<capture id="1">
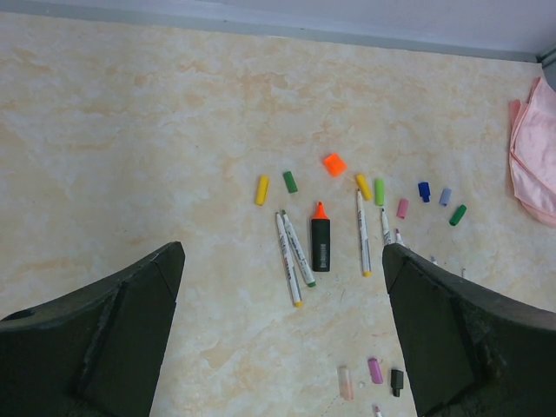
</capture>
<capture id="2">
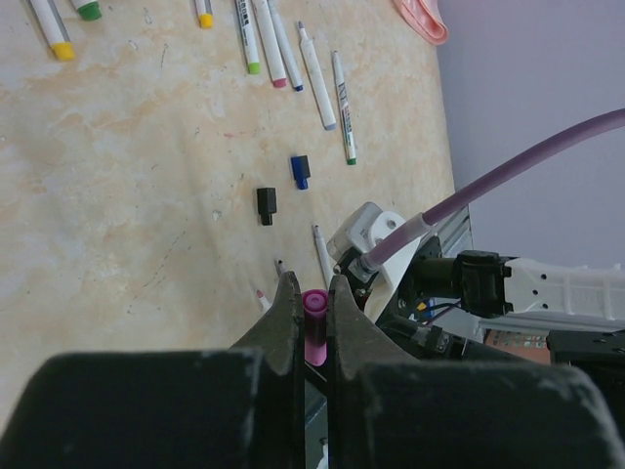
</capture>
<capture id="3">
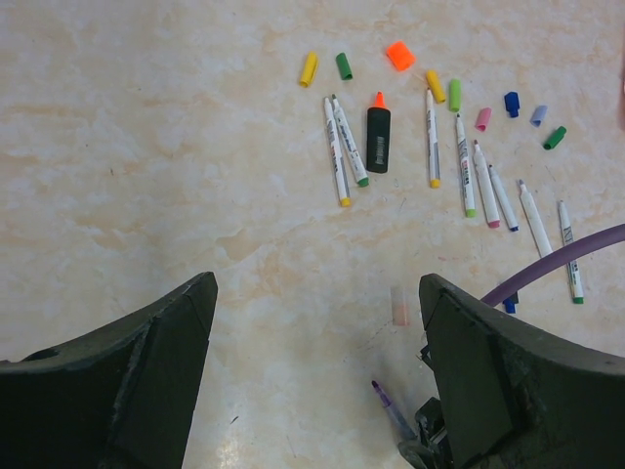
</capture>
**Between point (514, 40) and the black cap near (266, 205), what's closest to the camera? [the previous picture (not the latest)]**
The black cap near (266, 205).

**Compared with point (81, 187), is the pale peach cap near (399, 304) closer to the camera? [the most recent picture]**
No.

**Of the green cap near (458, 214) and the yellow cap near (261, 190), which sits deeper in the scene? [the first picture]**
The green cap.

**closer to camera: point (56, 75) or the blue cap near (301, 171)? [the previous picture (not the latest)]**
Point (56, 75).

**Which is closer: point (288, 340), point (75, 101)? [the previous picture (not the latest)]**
Point (288, 340).

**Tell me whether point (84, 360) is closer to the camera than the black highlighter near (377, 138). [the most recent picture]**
Yes.

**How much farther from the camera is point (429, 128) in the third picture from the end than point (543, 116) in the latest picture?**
0.097 m.

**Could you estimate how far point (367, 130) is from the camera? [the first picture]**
0.559 m.

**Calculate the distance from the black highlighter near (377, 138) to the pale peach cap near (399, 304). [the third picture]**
0.182 m.

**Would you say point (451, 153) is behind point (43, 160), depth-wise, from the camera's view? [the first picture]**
Yes.

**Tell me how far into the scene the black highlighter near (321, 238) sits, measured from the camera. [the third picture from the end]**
0.472 m.

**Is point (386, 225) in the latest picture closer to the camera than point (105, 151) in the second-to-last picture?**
No.

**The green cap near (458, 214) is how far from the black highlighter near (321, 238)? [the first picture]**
0.264 m.

